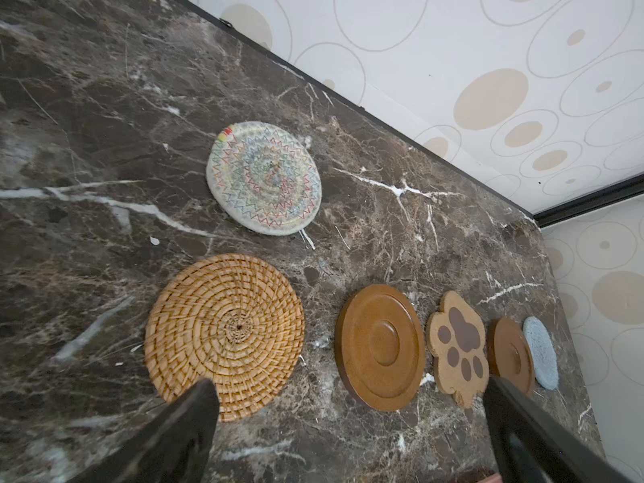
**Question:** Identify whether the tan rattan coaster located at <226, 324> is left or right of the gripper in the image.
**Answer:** Left

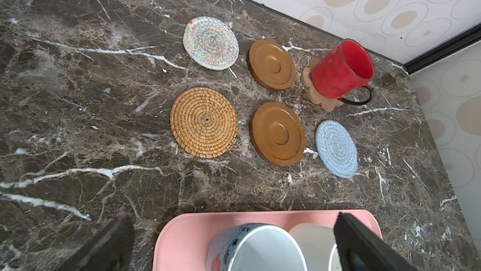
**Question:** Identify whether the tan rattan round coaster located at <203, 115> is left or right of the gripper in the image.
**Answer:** Left

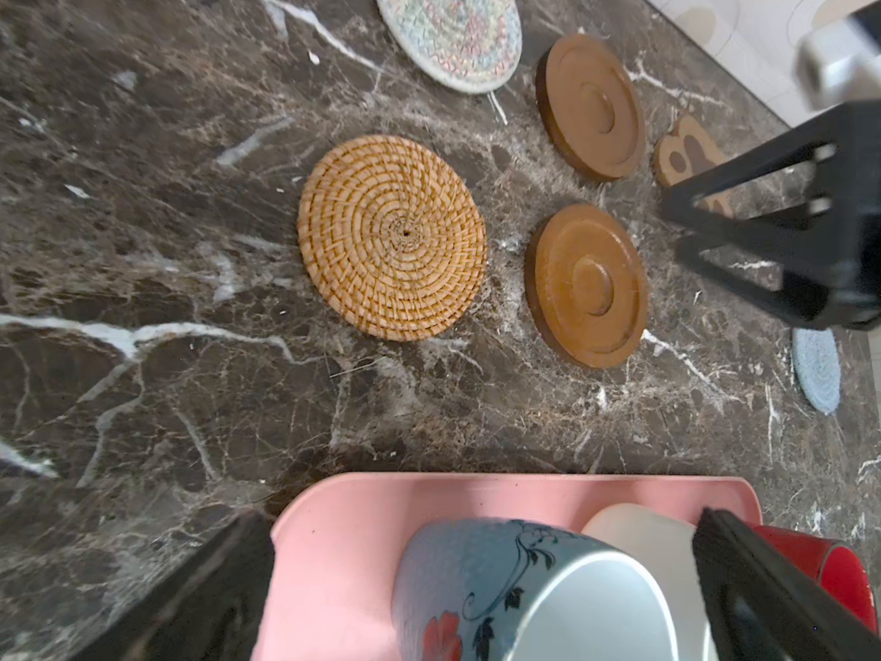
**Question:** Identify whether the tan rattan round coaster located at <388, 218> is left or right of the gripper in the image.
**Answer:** Left

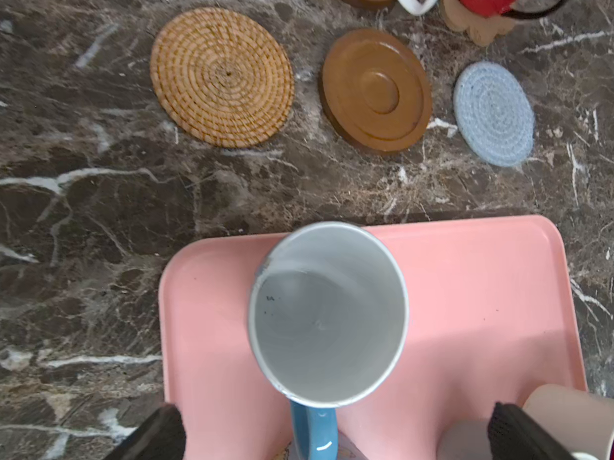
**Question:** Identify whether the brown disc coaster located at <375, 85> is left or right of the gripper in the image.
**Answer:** Right

